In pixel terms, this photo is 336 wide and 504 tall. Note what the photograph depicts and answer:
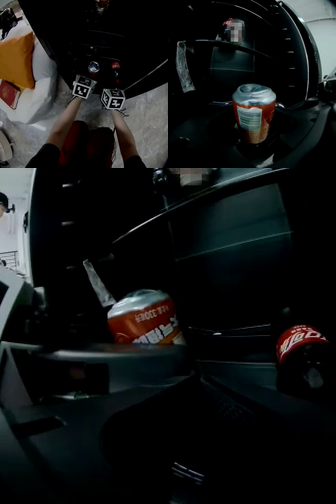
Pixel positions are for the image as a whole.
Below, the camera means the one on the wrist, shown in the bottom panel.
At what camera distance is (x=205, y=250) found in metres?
0.303

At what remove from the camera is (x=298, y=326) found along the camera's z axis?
13.7 cm

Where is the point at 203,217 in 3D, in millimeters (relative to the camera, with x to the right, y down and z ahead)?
(69, -263, 275)

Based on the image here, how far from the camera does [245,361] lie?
0.236 meters

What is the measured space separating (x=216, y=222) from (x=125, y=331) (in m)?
0.303

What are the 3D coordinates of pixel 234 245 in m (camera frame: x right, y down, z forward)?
(0.131, -0.185, 0.261)

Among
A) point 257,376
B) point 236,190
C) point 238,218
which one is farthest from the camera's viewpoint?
point 238,218

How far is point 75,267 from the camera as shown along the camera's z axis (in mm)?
206

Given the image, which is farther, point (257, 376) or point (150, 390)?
point (257, 376)

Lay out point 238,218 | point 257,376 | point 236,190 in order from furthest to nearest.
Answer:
point 238,218 → point 257,376 → point 236,190

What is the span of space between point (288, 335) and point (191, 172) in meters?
0.339

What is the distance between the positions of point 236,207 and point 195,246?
0.412 ft

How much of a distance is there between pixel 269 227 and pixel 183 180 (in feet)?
0.658

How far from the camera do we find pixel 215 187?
0.226 meters

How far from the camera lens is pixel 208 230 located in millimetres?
280

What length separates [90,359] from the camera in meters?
0.090

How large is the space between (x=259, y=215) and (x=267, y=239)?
2.06 inches

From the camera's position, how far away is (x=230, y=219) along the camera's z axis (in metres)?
0.243

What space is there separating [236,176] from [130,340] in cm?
37.1

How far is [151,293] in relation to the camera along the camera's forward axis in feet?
0.416

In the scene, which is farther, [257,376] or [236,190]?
[257,376]

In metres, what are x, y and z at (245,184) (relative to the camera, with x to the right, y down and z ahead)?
(0.046, -0.098, 0.062)

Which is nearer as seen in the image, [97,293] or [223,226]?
[97,293]
